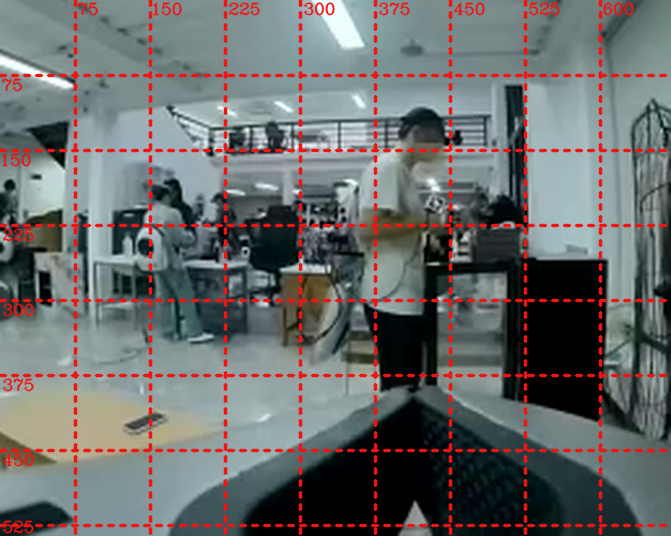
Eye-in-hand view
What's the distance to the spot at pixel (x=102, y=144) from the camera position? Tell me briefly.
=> Roughly 515 cm.
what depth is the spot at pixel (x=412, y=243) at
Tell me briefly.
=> The camera is 171 cm from the spot at pixel (x=412, y=243).
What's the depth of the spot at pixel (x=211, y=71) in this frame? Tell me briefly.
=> Around 453 cm.
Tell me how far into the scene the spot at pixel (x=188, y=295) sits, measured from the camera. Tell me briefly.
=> Looks like 450 cm.
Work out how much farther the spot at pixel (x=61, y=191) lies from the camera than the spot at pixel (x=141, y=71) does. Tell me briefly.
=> 135 cm behind.
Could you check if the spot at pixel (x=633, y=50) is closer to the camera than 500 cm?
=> Yes.
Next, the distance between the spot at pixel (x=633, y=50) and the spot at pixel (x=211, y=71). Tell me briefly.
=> They're about 456 cm apart.
